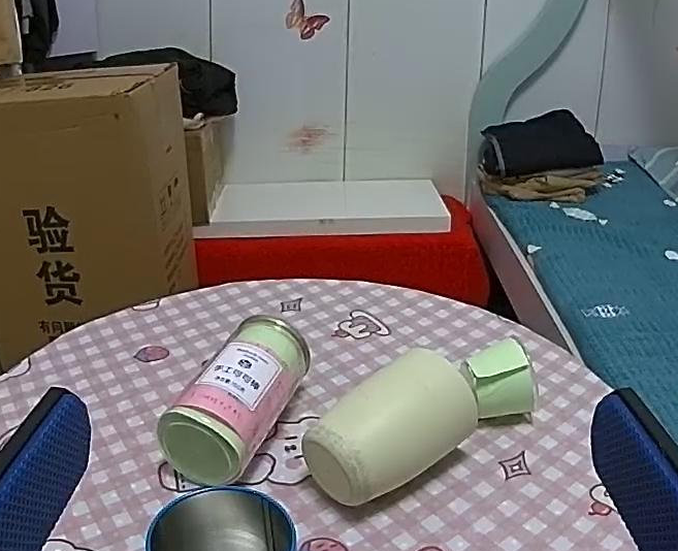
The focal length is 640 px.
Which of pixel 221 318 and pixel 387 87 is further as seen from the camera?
pixel 387 87

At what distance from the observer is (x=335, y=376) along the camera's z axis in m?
0.569

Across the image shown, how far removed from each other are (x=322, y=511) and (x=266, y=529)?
15.1cm

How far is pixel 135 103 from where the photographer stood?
1.128 meters

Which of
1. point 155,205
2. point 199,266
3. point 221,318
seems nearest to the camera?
point 221,318

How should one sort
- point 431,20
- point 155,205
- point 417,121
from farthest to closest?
point 417,121 → point 431,20 → point 155,205

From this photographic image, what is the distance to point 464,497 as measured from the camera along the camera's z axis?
1.412 ft

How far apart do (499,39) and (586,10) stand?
304 millimetres

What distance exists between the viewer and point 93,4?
1.651 m

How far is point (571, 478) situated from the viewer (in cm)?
43.8

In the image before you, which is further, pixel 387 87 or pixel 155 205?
pixel 387 87

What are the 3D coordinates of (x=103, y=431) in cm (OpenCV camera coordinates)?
(-19.4, 13.3, 49.2)

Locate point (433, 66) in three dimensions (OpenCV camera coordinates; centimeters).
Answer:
(28.9, -63.0, 183.4)

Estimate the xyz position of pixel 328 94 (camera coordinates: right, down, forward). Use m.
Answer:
(-0.031, -0.547, 1.866)

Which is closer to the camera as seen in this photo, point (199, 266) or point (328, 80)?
point (199, 266)

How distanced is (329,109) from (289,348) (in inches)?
58.80

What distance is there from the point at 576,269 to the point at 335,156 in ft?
2.924

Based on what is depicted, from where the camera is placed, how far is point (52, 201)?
1.199m

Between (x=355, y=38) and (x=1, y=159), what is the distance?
1087 mm

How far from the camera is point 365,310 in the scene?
0.669m

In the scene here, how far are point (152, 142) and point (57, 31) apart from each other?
2.497 feet

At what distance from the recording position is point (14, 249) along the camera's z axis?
4.120 feet

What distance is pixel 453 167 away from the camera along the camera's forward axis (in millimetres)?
1991
